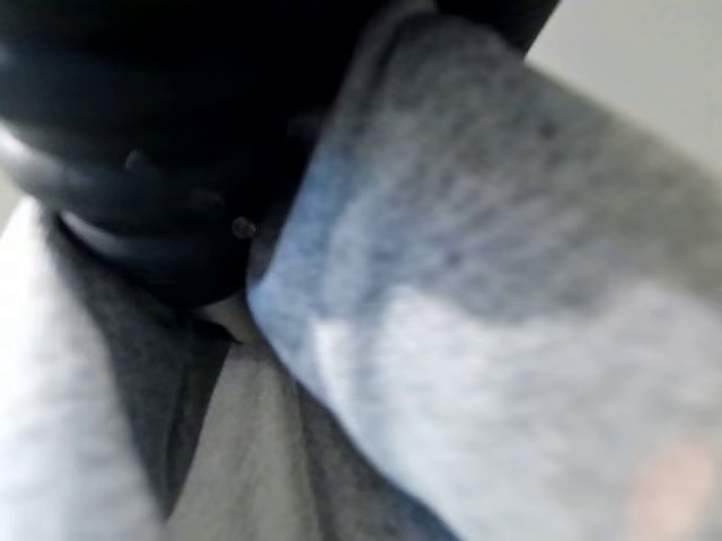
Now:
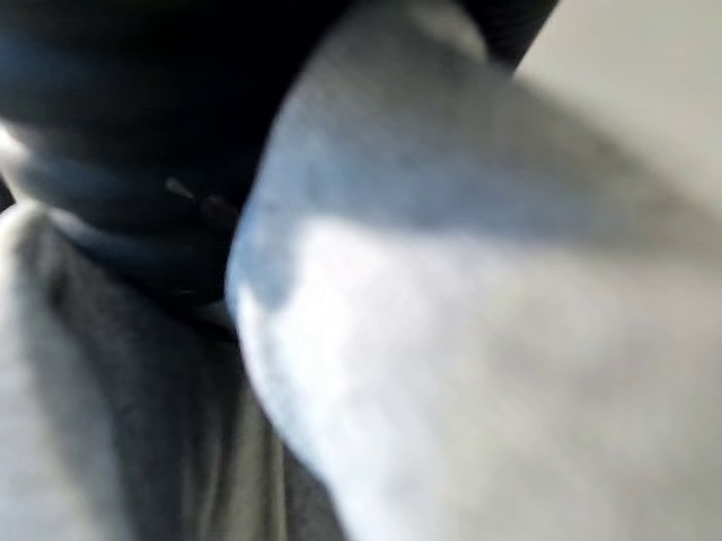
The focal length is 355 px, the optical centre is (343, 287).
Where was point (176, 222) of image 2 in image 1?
on the gripper
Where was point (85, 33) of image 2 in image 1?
on the gripper
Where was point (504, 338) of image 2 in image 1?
out of view
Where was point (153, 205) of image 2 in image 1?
on the gripper
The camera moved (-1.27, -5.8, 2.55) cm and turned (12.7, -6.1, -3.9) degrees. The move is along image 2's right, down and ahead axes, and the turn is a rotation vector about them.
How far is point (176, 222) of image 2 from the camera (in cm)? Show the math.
In image 1: it moves with the camera, so can't triangulate
Depth by eye: about 7.0 cm
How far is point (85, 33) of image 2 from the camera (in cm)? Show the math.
In image 1: it moves with the camera, so can't triangulate
Depth by eye: about 4.3 cm
